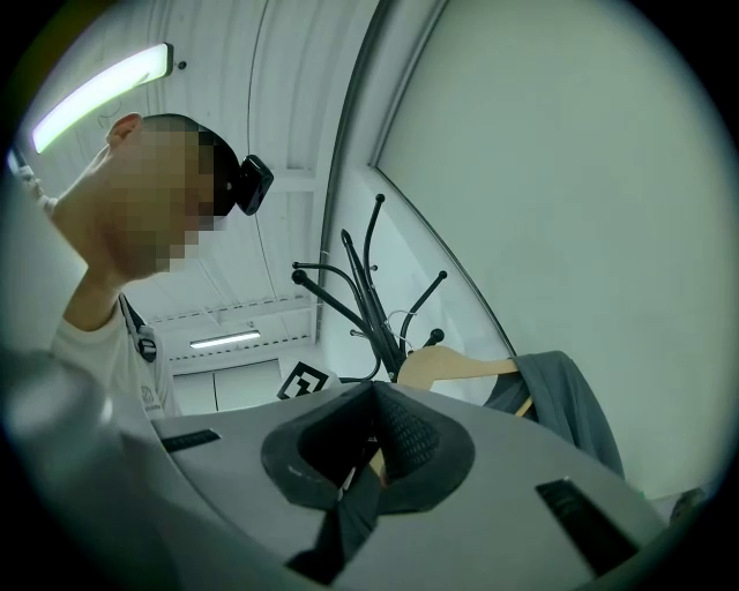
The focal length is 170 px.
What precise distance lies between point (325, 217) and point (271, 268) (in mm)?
958

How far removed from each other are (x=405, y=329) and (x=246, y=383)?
16.125 feet

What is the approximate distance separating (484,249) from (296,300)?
2.650m

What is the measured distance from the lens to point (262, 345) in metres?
3.800

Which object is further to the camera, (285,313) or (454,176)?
(285,313)

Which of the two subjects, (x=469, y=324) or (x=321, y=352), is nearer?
(x=469, y=324)

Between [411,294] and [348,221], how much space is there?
77.1 centimetres

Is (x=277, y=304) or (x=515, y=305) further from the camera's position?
(x=277, y=304)

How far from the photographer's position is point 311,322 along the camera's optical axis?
3320mm

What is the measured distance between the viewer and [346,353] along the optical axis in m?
1.832

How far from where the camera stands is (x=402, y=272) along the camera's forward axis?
686 millimetres

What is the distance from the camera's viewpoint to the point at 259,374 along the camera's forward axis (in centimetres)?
368.0

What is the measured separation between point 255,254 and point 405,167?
1692 millimetres

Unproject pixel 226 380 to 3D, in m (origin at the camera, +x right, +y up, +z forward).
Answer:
(-3.631, -2.172, 3.378)

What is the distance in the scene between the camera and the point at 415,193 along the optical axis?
0.775m

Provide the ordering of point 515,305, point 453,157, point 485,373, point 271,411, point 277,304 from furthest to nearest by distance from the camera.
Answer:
point 277,304, point 453,157, point 515,305, point 485,373, point 271,411

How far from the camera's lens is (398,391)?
9.2 centimetres

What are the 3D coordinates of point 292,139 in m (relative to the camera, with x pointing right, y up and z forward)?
(-0.556, 1.099, 0.929)

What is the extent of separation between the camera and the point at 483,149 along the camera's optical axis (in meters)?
0.428

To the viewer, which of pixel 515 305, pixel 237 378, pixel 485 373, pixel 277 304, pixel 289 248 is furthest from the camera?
pixel 237 378

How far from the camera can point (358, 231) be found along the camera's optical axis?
101.3cm

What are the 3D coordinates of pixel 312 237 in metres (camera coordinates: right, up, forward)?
(-0.553, 0.535, 1.547)

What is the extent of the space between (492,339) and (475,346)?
10.7 centimetres
